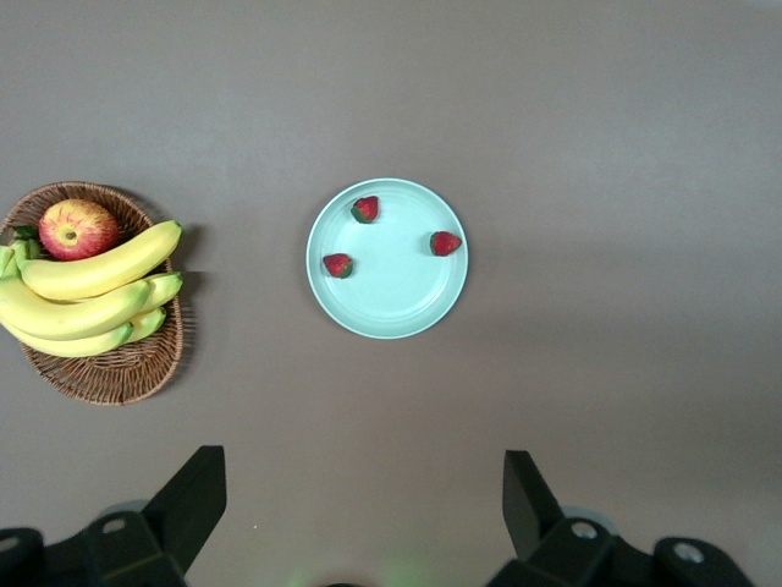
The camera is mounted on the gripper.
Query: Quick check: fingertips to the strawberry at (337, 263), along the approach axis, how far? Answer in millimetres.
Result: 425 mm.
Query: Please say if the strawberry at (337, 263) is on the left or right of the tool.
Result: Left.
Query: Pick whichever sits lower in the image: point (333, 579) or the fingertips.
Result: Point (333, 579).
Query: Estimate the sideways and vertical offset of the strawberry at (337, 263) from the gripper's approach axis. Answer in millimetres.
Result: 60 mm left, then 68 mm up.
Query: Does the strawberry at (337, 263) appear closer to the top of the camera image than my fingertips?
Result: Yes.
